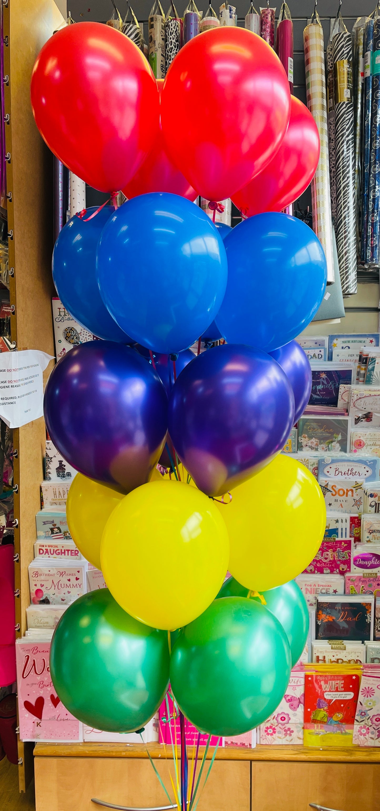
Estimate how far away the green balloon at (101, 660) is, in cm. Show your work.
Edge pixels: (107, 588), (107, 731)
Actual span ≈ 21.1 cm
Span in pixels = 731 − 588 = 143 px
Focal length ≈ 520 px
Distance = focal length × actual span ÷ span in pixels = 520 × 21.1 ÷ 143 = 76.7 cm
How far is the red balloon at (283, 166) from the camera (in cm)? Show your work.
Edge pixels: (307, 108), (243, 216)
Actual span ≈ 20.4 cm
Span in pixels = √((307 − 243)² + (216 − 108)²) = 126 px
Distance = focal length × actual span ÷ span in pixels = 520 × 20.4 ÷ 126 = 84.2 cm
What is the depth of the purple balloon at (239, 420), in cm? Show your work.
Edge pixels: (226, 344), (226, 492)
Actual span ≈ 19.5 cm
Span in pixels = 492 − 344 = 148 px
Distance = focal length × actual span ÷ span in pixels = 520 × 19.5 ÷ 148 = 68.5 cm
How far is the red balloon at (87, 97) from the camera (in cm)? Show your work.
Edge pixels: (96, 22), (97, 190)
Actual span ≈ 22.0 cm
Span in pixels = √((97 − 96)² + (190 − 22)²) = 168 px
Distance = focal length × actual span ÷ span in pixels = 520 × 22.0 ÷ 168 = 68.1 cm
